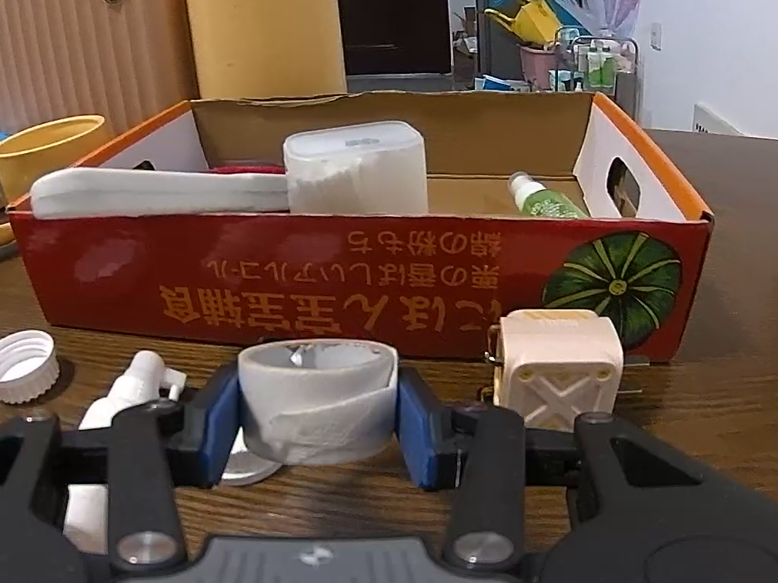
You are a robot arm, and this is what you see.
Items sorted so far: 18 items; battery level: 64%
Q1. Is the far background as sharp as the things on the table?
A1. No, the far background looks softer and less detailed than the things on the table.

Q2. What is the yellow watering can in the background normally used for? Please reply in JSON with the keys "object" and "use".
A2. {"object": "watering can", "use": "watering plants"}

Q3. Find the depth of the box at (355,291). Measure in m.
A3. 0.233

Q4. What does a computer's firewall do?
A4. Filters network traffic to block unwanted connections

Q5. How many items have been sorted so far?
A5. So far, 18 items have been sorted.

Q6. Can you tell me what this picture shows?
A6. A gripper holds a white roll above a dark wooden table, in front of an open red cardboard box with a few items in it and other small objects around it.

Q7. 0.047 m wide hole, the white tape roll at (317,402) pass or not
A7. Yes.

